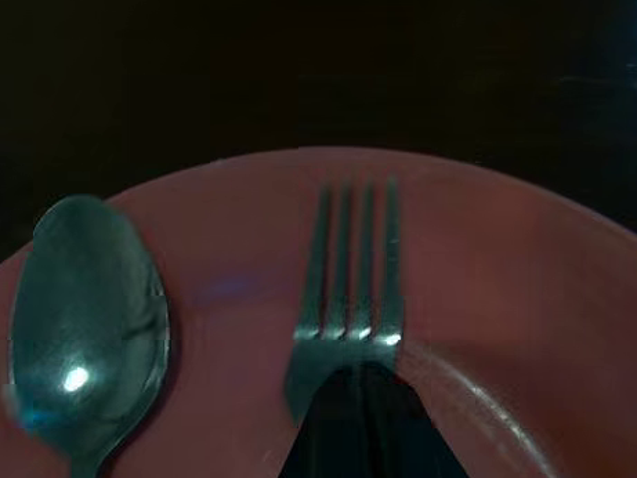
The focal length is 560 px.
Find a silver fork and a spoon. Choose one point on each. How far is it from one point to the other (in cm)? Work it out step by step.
Silver fork: pixel (328, 344), depth ≈ 11.6 cm
Spoon: pixel (91, 314), depth ≈ 12.1 cm
Difference in the image plane ≈ 5.1 cm
Depth difference = 12.1 - 11.6 = 0.5 cm
Straight-line distance = sqrt(difference in the image plane^2 + depth difference^2) = sqrt(5.1^2 + 0.5^2) = 5.1 cm
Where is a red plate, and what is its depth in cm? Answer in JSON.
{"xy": [569, 359], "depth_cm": 10.9}
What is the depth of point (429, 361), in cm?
12.4
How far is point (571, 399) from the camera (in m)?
0.106
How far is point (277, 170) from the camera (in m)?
0.131
